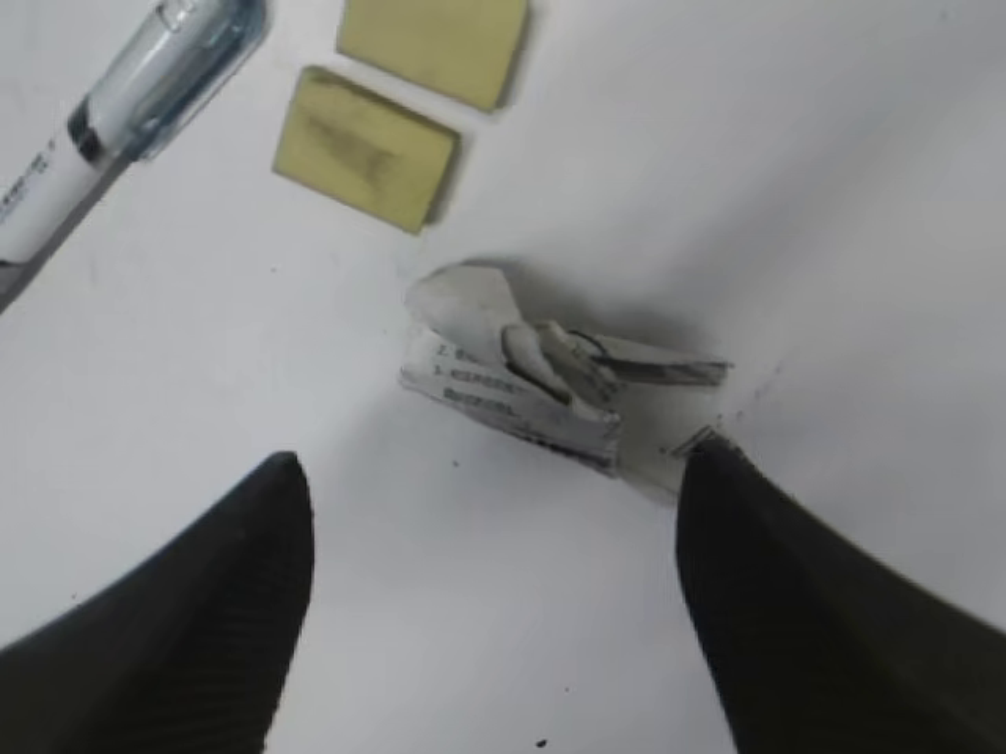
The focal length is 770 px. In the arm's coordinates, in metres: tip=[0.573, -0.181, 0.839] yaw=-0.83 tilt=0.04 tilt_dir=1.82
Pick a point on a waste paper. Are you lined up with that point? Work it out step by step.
Waste paper: pixel (541, 369)
Spot straight below the gripper: (502, 390)
Offset right in the image ≈ 0.007 m
Offset up in the image ≈ 0.012 m
Image right, in the arm's axes = (cos(yaw), sin(yaw)) = (cos(-0.83), sin(-0.83)) = (0.675, -0.738)
Image up, in the arm's axes = (-sin(yaw), cos(yaw)) = (0.738, 0.675)
Move = offset right * image right + offset up * image up = 0.007 * (0.675, -0.738) + 0.012 * (0.738, 0.675) = (0.014, 0.003) m
Goal = tip + move = (0.573, -0.181) + (0.014, 0.003) = (0.587, -0.178) m
Length of the move = sqrt(0.014^2 + 0.003^2) = 0.014 m
Lined up (within 0.02 m)? 0.014 < 0.02, so yes
